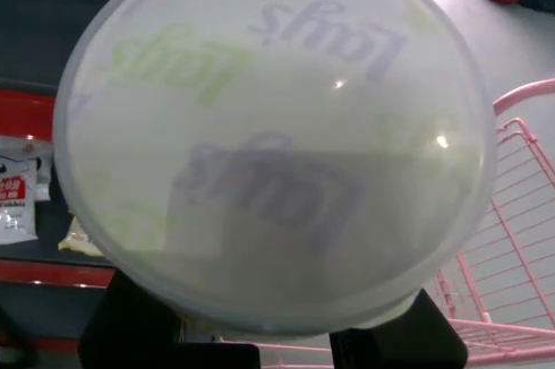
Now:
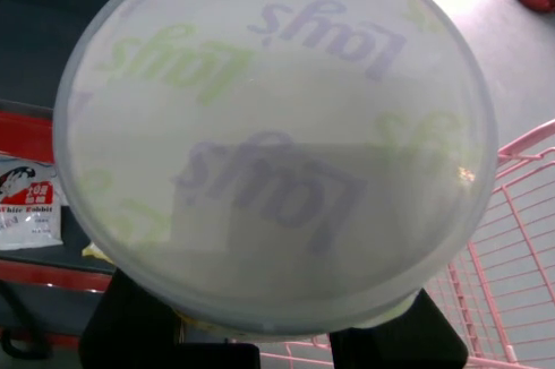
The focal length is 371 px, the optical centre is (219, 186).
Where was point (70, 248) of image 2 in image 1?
[46, 242]
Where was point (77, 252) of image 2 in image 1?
[53, 247]
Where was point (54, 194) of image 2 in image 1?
[27, 188]
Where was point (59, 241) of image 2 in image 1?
[34, 236]
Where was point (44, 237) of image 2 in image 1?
[18, 232]
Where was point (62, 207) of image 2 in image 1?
[36, 202]
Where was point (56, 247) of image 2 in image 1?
[30, 242]
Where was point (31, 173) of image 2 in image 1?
[2, 169]
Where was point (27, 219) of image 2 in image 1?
[0, 215]
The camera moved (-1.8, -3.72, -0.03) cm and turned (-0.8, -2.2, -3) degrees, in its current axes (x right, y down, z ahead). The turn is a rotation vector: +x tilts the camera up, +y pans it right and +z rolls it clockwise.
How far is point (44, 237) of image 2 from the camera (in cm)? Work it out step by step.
In image 1: (18, 232)
Lens distortion: small
Corrected for the turn = (18, 232) rotated by (0.8, 2.2, 3) degrees = (34, 216)
Disparity in y = 216 - 237 = -21 px
Pixels from centre = 216 - 186 = 30 px
Depth = (focal length * move down - pixels from centre * move ahead) / disparity = (371 * (-3.72) - 30 * (-0.03)) / (-21) = (-1380.12 - (-0.9)) / (-21) = -1379.22 / (-21) = 65.7 cm
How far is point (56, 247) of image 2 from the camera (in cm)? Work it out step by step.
In image 1: (30, 242)
Lens distortion: small
Corrected for the turn = (30, 242) rotated by (0.8, 2.2, 3) degrees = (45, 226)
Disparity in y = 226 - 247 = -21 px
Pixels from centre = 226 - 186 = 40 px
Depth = (focal length * move down - pixels from centre * move ahead) / disparity = (371 * (-3.72) - 40 * (-0.03)) / (-21) = (-1380.12 - (-1.2)) / (-21) = -1378.92 / (-21) = 65.7 cm
